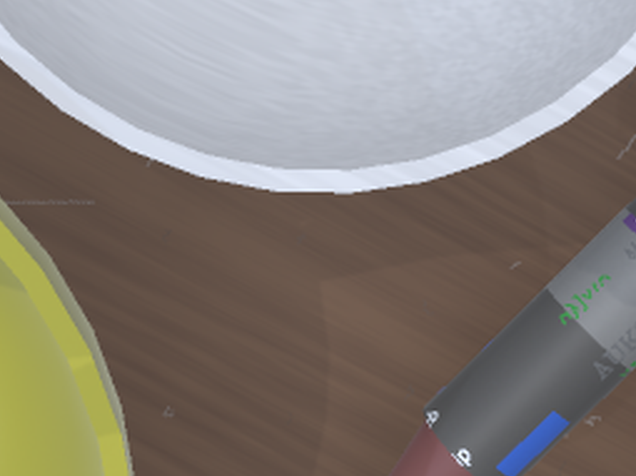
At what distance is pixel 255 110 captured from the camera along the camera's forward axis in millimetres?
162

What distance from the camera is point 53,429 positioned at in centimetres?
18.0

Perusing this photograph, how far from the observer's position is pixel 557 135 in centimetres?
18.5

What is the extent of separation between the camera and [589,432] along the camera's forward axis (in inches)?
7.79

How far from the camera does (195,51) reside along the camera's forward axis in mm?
167

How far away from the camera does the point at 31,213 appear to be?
18.9 centimetres

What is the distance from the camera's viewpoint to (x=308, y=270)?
0.191 m

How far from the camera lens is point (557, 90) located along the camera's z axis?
14.8 cm

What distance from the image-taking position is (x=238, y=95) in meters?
0.164
